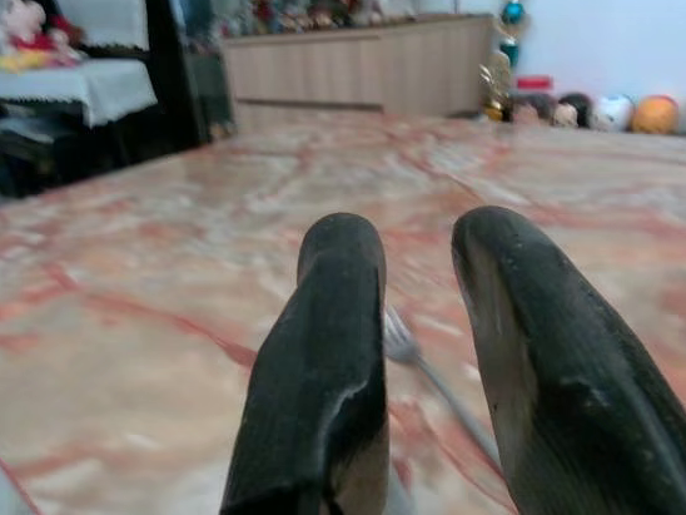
(1) Estimate depth: the fork at pixel [397, 335]. I need it in inches.
Solution: About 14.3 inches.
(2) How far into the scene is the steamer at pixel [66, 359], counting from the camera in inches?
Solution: I'd need a view that shows the steamer, and this one doesn't.
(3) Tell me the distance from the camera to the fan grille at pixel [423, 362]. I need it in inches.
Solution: I can't answer that: there isn't a fan grille in the photo.
(4) In terms of distance from the camera, does the point at [667, 335] exceed the point at [381, 158]? Return a boolean.
Solution: false
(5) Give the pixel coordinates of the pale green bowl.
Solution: I'd need a view that shows the pale green bowl, and this one doesn't.
